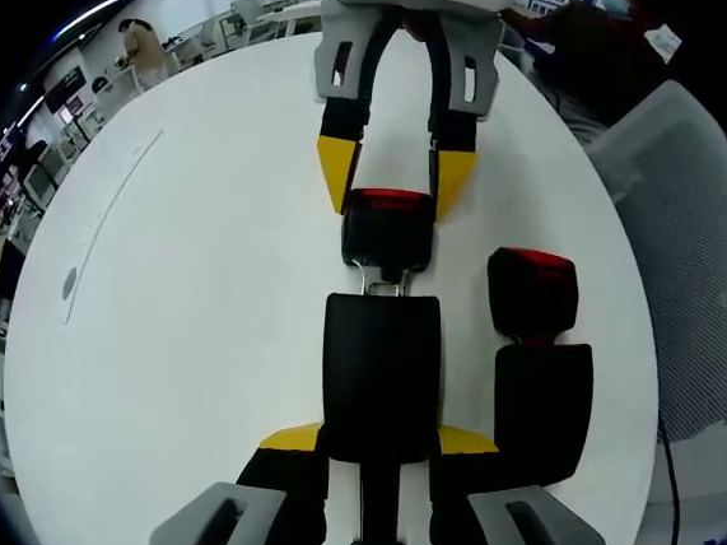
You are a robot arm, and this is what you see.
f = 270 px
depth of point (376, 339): 0.11 metres
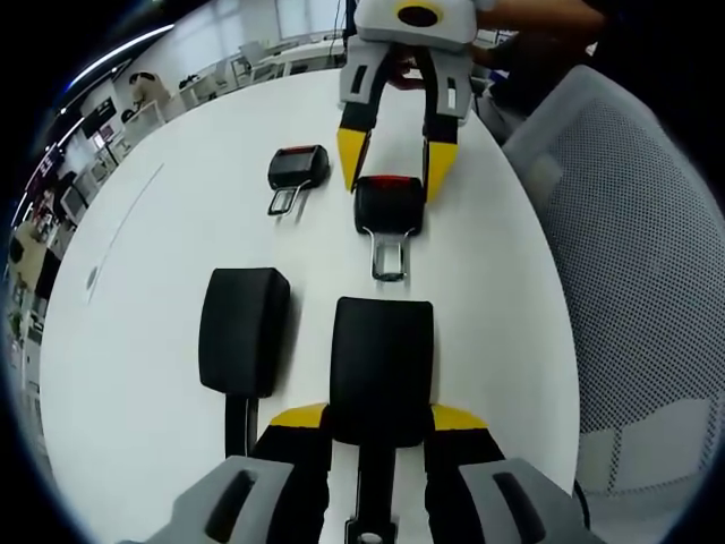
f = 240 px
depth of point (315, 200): 0.19 metres
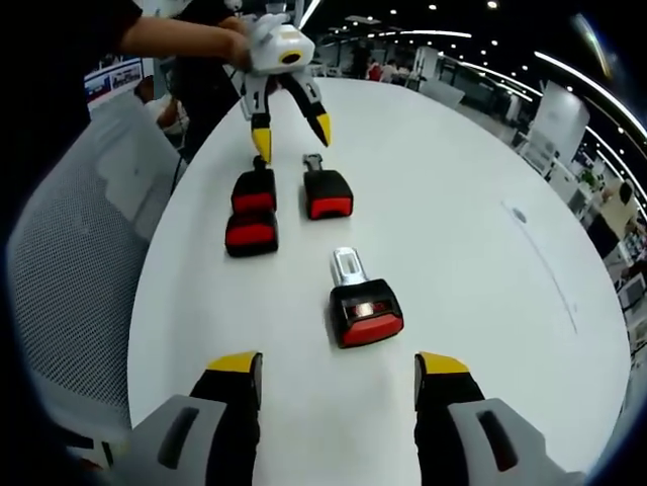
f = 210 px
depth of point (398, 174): 0.32 metres
